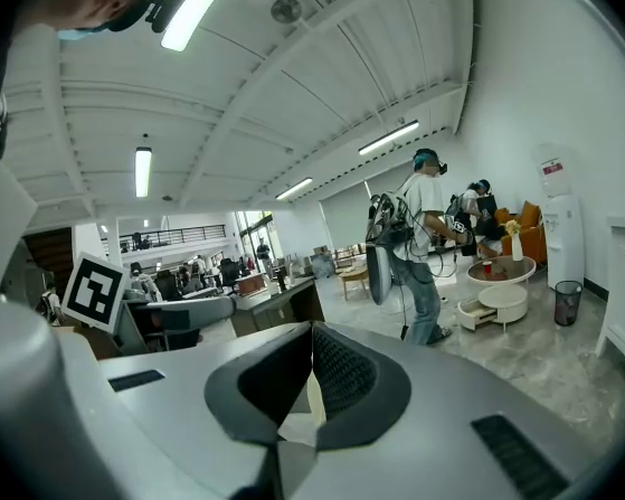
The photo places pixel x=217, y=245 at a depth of 4.31 m.
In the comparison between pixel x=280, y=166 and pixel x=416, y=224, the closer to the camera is pixel x=416, y=224.
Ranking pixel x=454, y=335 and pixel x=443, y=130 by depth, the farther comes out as pixel x=443, y=130.
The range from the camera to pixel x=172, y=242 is 3.88 m.
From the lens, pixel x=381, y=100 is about 1.88 m away.
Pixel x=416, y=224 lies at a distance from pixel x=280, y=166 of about 3.06 m.
